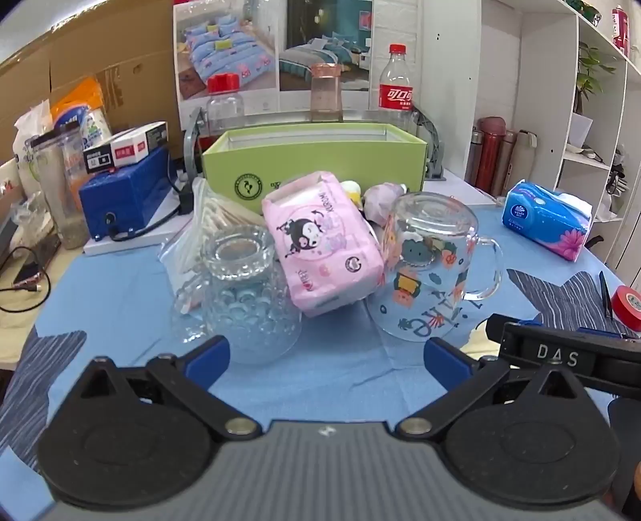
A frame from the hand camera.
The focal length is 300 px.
Operator: For this photo, is the surface at column 508, row 385 or the surface at column 356, row 99 closer to the camera? Tell me briefly.
Robot: The closer one is the surface at column 508, row 385.
Operator: I'd like the distance from the camera to the surface at column 172, row 267. A rough figure will do. Tell me briefly.
Robot: That's 219 mm.
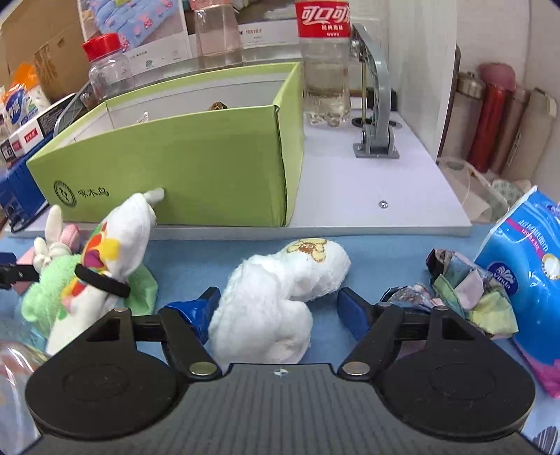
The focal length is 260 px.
Operator: I'd like the distance from the camera to the surface at column 338, row 201. A rough figure will do. Tell me briefly.
Robot: That's 208 mm.
